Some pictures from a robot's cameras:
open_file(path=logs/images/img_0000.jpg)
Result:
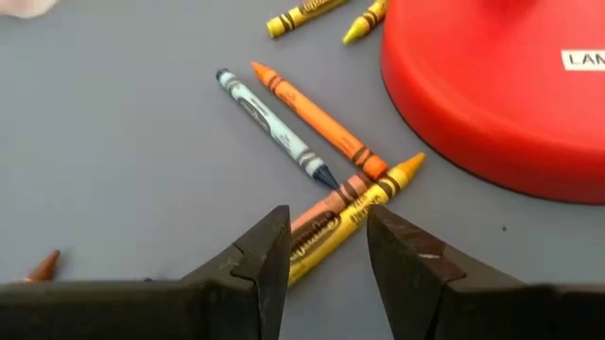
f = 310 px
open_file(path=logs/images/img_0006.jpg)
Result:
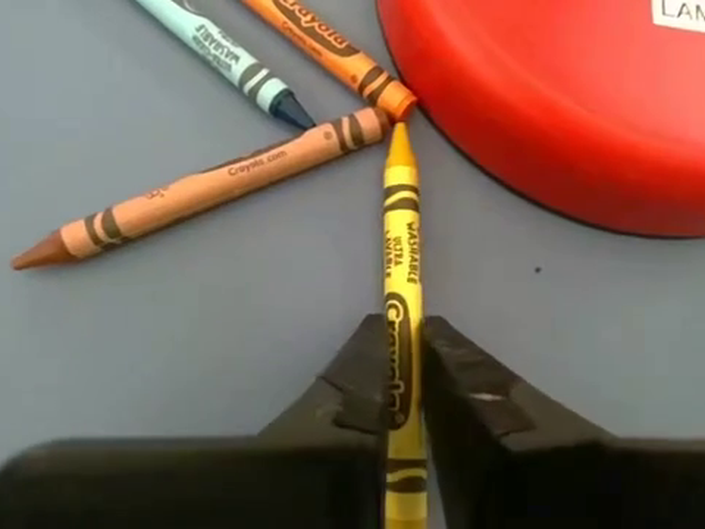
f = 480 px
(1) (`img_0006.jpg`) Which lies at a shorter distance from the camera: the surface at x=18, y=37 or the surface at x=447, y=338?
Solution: the surface at x=447, y=338
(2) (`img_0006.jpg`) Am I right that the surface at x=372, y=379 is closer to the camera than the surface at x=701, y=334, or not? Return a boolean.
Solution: true
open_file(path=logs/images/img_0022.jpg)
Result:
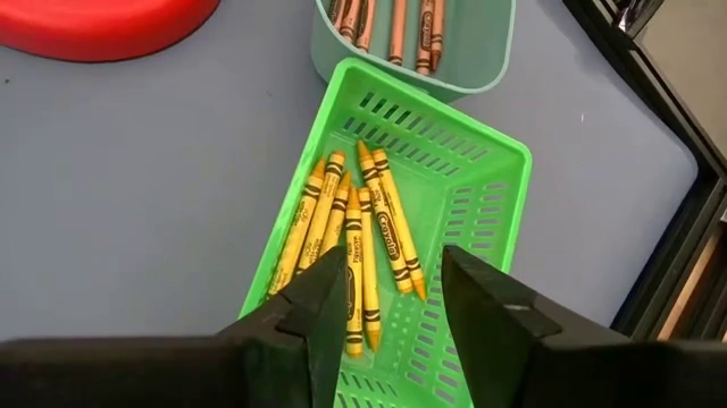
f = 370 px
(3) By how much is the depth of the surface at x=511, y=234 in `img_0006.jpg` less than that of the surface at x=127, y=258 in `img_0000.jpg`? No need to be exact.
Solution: 24 mm
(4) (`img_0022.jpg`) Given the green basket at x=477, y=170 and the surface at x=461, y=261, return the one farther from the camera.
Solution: the green basket at x=477, y=170
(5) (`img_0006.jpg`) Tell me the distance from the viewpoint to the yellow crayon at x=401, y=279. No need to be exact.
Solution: roughly 102 mm
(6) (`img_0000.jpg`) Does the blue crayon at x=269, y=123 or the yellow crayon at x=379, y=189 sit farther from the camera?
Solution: the blue crayon
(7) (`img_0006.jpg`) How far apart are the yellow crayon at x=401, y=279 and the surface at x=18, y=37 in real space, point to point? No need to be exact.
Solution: roughly 111 mm
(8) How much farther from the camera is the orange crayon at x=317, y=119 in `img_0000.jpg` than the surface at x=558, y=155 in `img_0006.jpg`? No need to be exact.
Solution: 41 mm
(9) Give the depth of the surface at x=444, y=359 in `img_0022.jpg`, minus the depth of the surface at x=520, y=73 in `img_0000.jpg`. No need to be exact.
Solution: 79 mm
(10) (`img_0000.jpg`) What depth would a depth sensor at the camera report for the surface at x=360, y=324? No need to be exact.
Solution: roughly 108 mm
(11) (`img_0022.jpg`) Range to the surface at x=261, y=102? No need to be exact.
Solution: roughly 207 mm
